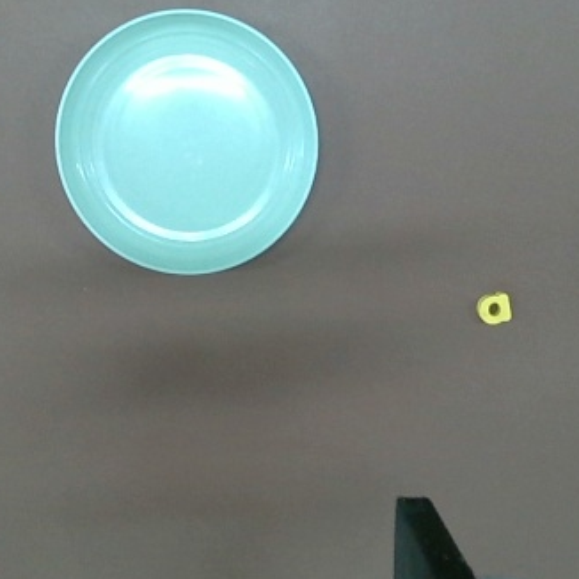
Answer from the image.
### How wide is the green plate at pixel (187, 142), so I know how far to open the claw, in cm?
19.7

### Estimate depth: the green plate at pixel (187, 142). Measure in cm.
53.2

